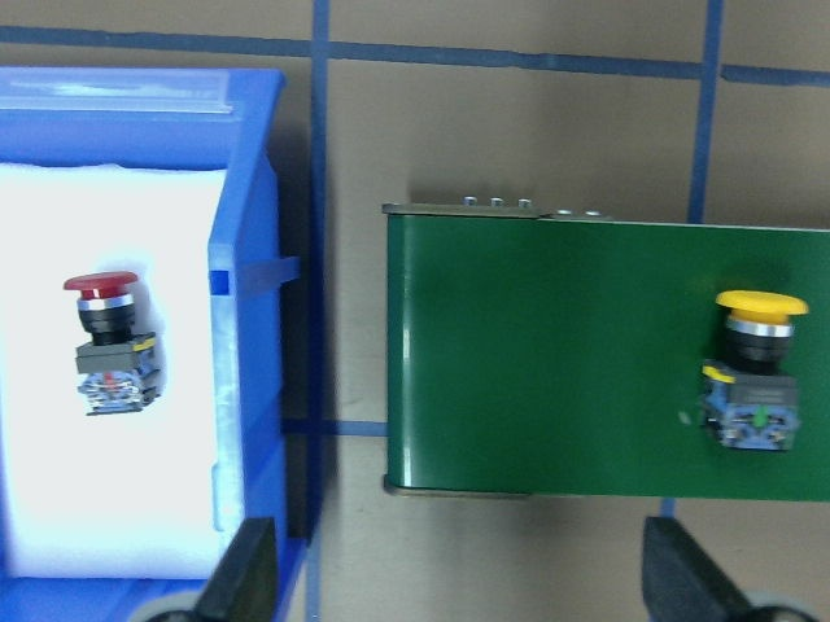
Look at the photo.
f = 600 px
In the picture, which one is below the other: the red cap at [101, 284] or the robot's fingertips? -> the robot's fingertips
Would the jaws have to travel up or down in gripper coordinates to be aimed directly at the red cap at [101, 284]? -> up
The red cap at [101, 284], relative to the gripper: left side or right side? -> left
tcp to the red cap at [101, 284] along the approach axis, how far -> approximately 0.172 m
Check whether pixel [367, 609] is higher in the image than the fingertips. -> no
